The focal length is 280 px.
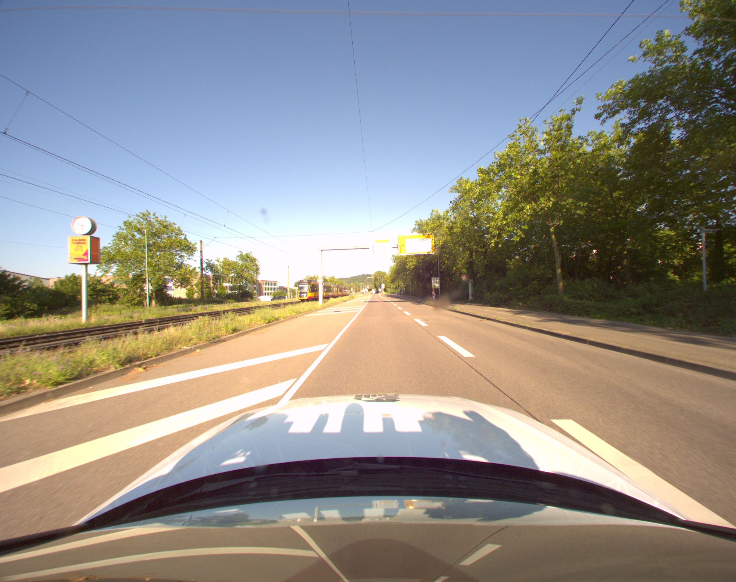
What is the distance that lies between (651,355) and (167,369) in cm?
1018

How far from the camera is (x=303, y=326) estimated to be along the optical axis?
12.4m

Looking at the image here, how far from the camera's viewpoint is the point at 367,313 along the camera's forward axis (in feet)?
63.2

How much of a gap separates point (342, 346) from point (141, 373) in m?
4.33

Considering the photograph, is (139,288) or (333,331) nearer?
(333,331)

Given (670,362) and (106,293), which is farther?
(106,293)

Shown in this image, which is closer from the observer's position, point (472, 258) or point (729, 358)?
point (729, 358)

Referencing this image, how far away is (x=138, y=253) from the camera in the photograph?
35924mm

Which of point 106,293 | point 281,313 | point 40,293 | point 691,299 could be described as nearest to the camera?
point 691,299

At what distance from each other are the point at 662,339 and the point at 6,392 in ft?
42.9

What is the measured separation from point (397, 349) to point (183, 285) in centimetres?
4690

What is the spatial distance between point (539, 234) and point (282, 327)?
23.2 metres

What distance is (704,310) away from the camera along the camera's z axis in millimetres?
8614

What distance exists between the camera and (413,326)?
11654 mm

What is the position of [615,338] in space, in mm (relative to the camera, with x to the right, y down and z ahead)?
(6575, 1323, 7470)

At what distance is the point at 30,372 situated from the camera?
14.2 feet

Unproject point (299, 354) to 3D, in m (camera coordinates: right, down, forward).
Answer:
(-1.79, 1.56, 6.66)

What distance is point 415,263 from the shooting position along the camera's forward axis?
4523 cm

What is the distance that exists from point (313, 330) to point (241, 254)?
60.5 metres

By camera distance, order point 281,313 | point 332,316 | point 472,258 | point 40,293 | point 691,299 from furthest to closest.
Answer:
point 40,293 > point 472,258 > point 332,316 > point 281,313 > point 691,299

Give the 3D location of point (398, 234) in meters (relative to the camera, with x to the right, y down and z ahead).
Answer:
(2.61, -5.54, 28.39)

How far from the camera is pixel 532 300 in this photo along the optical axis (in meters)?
17.6

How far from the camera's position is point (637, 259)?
2466cm
